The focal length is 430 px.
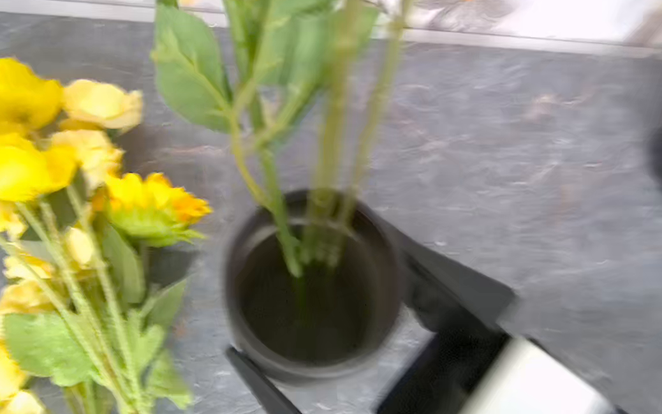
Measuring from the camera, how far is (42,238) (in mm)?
264

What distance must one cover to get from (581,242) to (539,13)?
22.9 cm

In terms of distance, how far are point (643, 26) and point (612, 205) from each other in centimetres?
20.5

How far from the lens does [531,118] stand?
17.56 inches

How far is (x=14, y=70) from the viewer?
1.002ft

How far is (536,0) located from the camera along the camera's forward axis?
462 millimetres

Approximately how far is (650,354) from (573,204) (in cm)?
14.6

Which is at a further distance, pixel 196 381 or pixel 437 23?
pixel 437 23

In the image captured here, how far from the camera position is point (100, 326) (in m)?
0.279

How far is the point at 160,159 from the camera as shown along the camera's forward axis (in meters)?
0.376

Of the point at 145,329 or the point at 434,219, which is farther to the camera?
the point at 434,219

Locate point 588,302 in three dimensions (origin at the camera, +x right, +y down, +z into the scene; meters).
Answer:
(0.237, 0.084, 0.407)

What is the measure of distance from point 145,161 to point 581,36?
483 mm

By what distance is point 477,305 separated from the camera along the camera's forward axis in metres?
0.170

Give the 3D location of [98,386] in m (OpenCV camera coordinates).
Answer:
(-0.182, 0.131, 0.315)

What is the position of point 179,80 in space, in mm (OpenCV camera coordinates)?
(-47, -36, 131)

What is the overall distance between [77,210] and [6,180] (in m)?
0.045

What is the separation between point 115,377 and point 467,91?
389 mm

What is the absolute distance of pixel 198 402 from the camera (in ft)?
1.084

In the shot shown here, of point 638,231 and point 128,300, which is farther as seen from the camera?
point 638,231

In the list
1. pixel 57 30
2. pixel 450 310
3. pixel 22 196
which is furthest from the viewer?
pixel 57 30

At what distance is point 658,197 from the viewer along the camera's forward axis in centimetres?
44.7

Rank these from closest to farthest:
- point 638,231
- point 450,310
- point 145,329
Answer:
point 450,310 < point 145,329 < point 638,231
